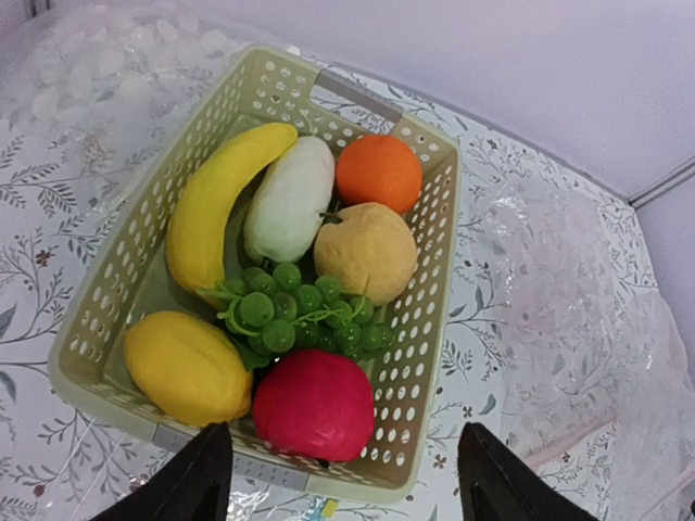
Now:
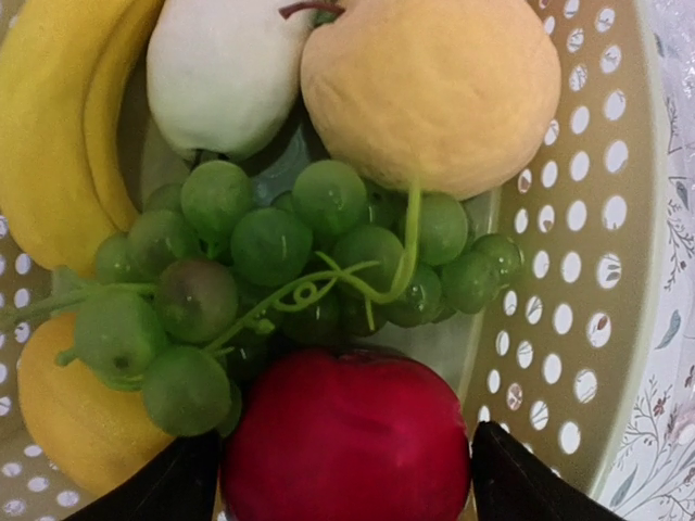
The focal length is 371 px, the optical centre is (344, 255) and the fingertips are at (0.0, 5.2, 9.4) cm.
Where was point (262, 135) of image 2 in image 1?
[294, 260]
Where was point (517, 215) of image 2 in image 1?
[393, 319]
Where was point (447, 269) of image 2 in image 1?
[363, 327]
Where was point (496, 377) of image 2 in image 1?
[380, 391]
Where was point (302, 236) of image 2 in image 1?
[319, 297]
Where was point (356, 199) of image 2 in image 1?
[338, 289]
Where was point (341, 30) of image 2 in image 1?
[341, 228]
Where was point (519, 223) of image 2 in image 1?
[393, 323]
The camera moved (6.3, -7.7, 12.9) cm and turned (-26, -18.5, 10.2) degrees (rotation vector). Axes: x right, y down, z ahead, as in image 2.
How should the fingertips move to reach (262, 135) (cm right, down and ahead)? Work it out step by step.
In image 1: (294, 260)
Lens distortion: small
Without the rotation = (294, 260) rotated by (26, 18.5, -10.2) degrees = (403, 77)
Disparity in x = 403 − 262 = 141 px
Pixels from centre = 403 − 344 = 59 px
Depth = (focal length × move right − pixels from centre × move ahead) / disparity = (371 × 6.3 − 59 × 12.9) / 141 = (2337.3 − 761.1) / 141 = 1576.2 / 141 = 11.2 cm
Right of the camera ≈ -2.6 cm
Down from the camera ≈ -3.8 cm
Offset = (right, down, depth) − fingertips = (-2.6, -3.8, 11.2) − (0.0, 5.2, 9.4) = (-2.6, -9.0, 1.8) cm
Would closing now pinch that exact spot? no
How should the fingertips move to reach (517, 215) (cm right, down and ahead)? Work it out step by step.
In image 1: (393, 319)
Lens distortion: large, but it has little effect on this depth
Without the rotation = (393, 319) rotated by (26, 18.5, -10.2) degrees = (527, 120)
Disparity in y = 120 − 215 = -95 px
Pixels from centre = 120 − 255 = -135 px
Depth = (focal length × move down − pixels from centre × move ahead) / disparity = (371 × (-7.7) − (-135) × 12.9) / (-95) = (-2856.7 − (-1741.5)) / (-95) = -1115.2 / (-95) = 11.7 cm
Right of the camera ≈ 5.9 cm
Down from the camera ≈ -1.4 cm
Offset = (right, down, depth) − fingertips = (5.9, -1.4, 11.7) − (0.0, 5.2, 9.4) = (5.9, -6.6, 2.3) cm
Would closing now pinch that exact spot? no
